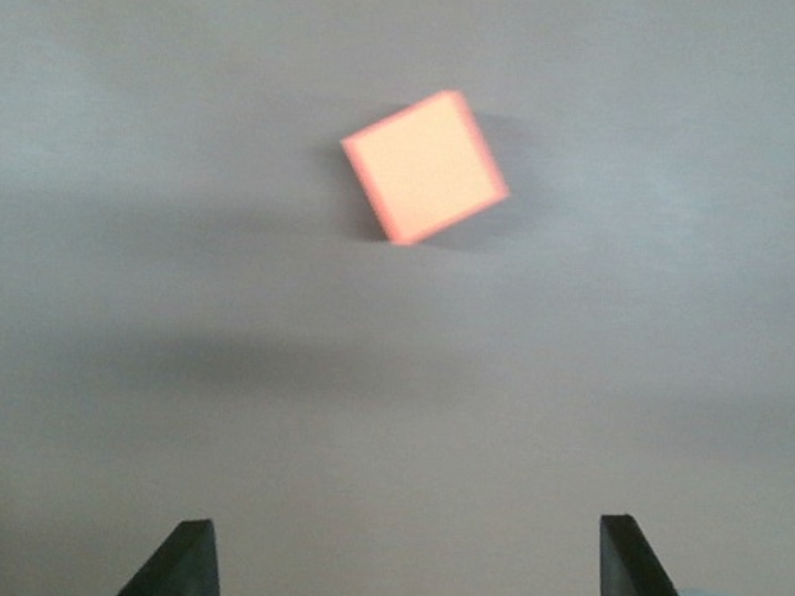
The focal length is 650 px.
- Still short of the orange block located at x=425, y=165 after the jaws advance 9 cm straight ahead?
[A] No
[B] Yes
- [B] Yes
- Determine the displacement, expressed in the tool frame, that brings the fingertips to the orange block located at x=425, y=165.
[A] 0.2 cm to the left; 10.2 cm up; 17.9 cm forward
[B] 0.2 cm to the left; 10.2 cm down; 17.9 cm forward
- [A] 0.2 cm to the left; 10.2 cm up; 17.9 cm forward
